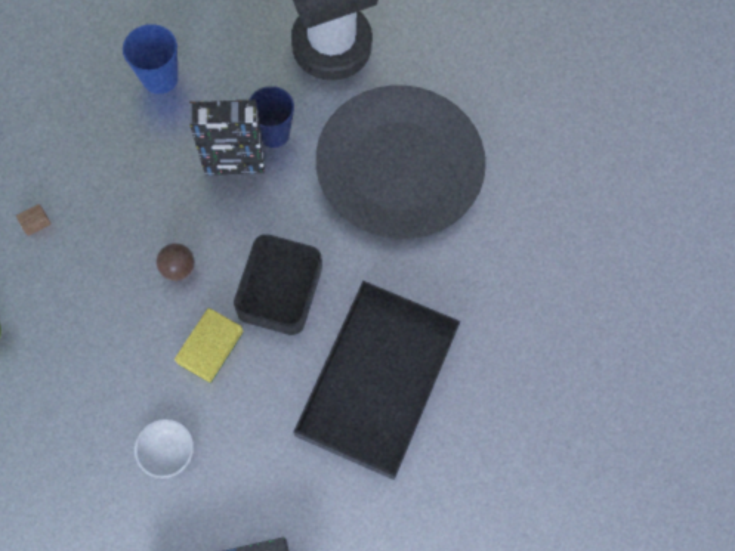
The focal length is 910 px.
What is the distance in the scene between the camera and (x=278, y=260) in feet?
4.53

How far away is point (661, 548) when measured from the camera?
4.143 feet

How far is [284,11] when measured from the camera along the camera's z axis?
5.022ft

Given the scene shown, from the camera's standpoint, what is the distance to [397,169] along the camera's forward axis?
1.44m

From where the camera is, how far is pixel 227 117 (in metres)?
1.28

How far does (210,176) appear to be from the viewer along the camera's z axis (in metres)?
1.43

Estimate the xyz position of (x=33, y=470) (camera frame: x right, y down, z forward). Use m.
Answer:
(-0.469, 0.274, 1.266)

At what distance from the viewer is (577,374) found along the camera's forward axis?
1341 millimetres

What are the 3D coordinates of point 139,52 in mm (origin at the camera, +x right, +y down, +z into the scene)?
(-361, -354, 1445)

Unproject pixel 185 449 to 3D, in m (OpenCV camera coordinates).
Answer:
(-0.256, 0.246, 1.277)

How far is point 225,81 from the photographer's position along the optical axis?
148.2 cm

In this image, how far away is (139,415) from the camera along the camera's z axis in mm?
1297
